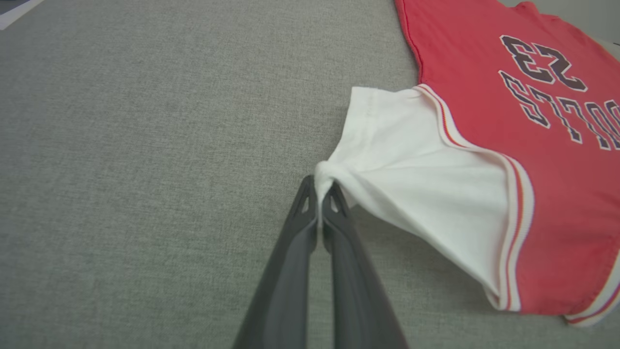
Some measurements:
How far would I have to move to get from the surface at column 223, row 109 to the surface at column 185, row 145 in a straight line? Use metres.
0.035 m.
How far would I have to move to get from the surface at column 100, row 149 to the surface at column 158, row 186 in a straight line? Use metres.
0.044 m.
How far would I have to move to get from the surface at column 367, row 50 to the surface at column 75, row 292 in a straight line? Use metres.
0.255 m.
Tell me if the surface at column 223, row 109 is farther away than the surface at column 367, row 50.
No.
